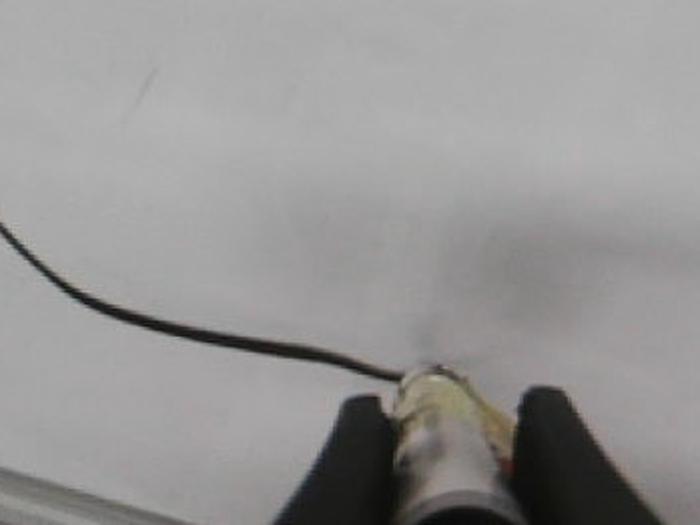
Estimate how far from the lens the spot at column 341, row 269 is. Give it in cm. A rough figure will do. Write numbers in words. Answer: Twenty-one centimetres.
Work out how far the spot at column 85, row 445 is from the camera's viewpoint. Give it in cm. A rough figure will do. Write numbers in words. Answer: Twenty-seven centimetres.
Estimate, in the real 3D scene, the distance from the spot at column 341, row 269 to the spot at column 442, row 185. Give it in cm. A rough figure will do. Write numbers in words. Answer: Three centimetres.
